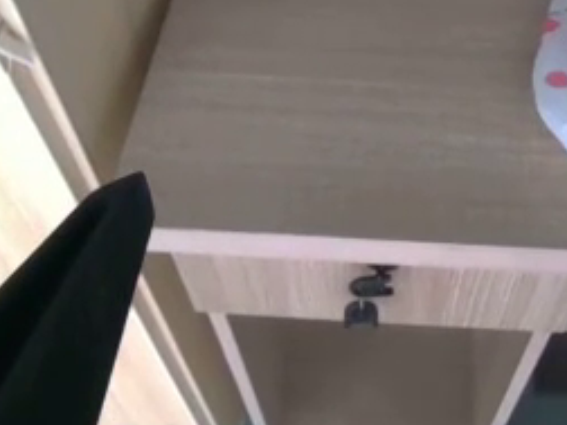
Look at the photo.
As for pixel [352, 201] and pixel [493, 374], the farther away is pixel [493, 374].
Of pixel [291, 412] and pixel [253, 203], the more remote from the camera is pixel [291, 412].
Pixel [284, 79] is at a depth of 52.1 cm.
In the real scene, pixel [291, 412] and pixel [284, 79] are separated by 58.3 cm, point to point.
